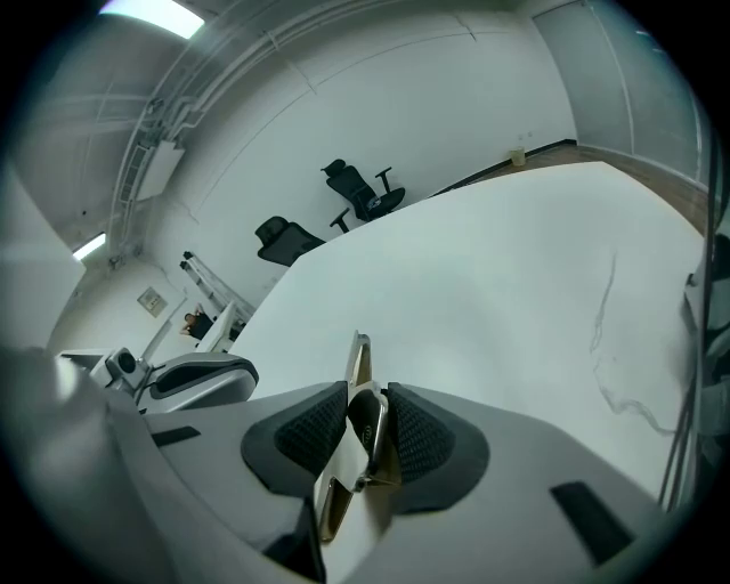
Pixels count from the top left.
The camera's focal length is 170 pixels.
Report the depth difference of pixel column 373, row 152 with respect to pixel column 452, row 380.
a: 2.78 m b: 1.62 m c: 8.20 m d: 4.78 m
b: 1.62 m

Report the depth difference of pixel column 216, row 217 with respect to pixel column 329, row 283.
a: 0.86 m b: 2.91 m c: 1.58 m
c: 1.58 m

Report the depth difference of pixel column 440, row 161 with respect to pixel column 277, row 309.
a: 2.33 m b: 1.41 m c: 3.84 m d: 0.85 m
b: 1.41 m

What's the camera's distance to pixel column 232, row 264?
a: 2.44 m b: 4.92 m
a: 2.44 m

